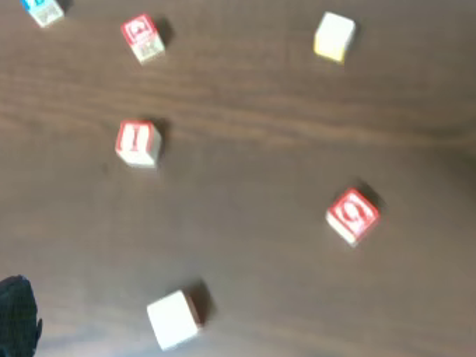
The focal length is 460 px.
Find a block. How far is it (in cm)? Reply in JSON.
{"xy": [353, 214], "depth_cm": 37.0}
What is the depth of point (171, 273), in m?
0.395
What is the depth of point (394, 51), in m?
0.454
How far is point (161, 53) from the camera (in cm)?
48.0
